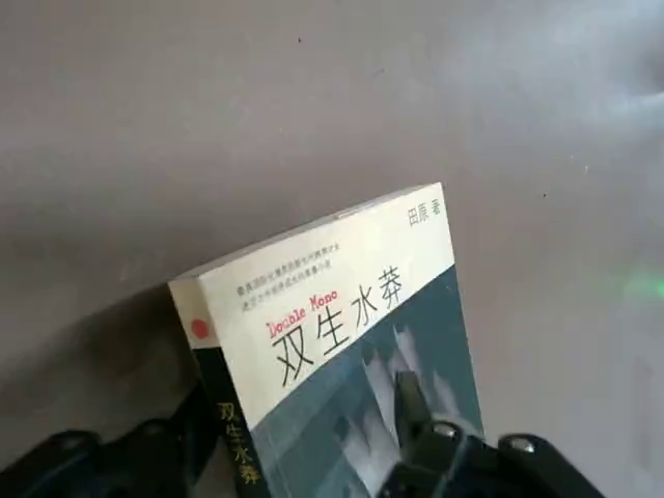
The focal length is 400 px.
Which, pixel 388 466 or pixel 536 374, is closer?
pixel 388 466

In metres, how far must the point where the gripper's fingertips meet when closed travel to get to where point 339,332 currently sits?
0.023

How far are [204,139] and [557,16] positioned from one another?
401mm

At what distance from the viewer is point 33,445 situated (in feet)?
0.389

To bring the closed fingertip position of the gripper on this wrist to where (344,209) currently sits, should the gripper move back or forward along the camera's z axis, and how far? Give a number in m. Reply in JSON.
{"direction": "forward", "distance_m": 0.045}

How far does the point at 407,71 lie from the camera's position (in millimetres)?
236

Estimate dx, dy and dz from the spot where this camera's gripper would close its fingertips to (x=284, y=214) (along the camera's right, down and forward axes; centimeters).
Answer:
(-1.3, -6.9, 2.3)

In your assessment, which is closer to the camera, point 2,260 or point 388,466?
point 2,260

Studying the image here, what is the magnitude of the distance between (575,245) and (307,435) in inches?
14.91

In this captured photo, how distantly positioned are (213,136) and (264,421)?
4.18 inches

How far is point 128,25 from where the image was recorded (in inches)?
5.37

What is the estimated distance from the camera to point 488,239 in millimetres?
294

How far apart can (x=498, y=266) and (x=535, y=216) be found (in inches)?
3.17

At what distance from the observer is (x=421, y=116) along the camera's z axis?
0.244 metres

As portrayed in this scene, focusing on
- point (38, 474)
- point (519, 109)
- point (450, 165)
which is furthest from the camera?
point (519, 109)

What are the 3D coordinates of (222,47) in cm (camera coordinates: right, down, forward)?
(-4.4, -8.3, 15.9)

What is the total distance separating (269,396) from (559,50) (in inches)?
16.96

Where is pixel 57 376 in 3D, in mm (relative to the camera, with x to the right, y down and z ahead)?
(-85, 37, 122)

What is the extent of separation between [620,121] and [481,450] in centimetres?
58.8

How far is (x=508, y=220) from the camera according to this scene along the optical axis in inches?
12.46

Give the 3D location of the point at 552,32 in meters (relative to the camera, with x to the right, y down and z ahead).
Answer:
(0.207, -0.211, 0.378)

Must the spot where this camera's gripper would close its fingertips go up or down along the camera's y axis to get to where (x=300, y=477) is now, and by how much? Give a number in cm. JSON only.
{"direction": "down", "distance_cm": 2.5}

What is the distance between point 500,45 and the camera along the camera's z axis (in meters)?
0.312

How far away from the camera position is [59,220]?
12.3 cm

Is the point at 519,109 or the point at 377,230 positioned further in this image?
the point at 519,109

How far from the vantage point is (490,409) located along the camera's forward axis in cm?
29.3

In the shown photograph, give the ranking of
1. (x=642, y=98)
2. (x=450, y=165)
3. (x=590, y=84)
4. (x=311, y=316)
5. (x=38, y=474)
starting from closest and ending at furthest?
(x=38, y=474)
(x=311, y=316)
(x=450, y=165)
(x=590, y=84)
(x=642, y=98)
